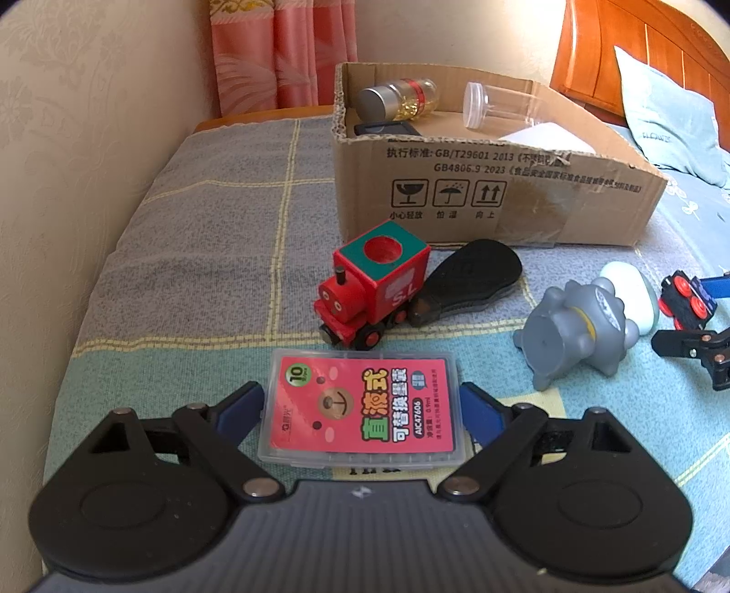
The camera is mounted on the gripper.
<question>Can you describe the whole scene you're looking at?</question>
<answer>You are looking at a cloth-covered surface with a flat clear case, a small toy train, a grey figure and a few other small items on it. Behind them is a cardboard box holding some containers. A pink curtain, a pale wall and a wooden headboard with a light blue pillow are in the background.</answer>
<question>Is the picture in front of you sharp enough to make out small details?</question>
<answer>Yes, the view is mostly sharp and evenly lit, so small details and printing can be made out.</answer>
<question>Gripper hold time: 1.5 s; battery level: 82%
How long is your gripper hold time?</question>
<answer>My gripper hold time is 1.5 s.</answer>
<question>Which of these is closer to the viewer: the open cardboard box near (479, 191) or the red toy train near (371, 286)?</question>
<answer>It looks like the red toy train is nearer.</answer>
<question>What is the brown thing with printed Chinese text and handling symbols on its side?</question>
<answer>An open cardboard box</answer>
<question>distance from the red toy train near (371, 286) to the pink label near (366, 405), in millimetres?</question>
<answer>Approximately 50mm.</answer>
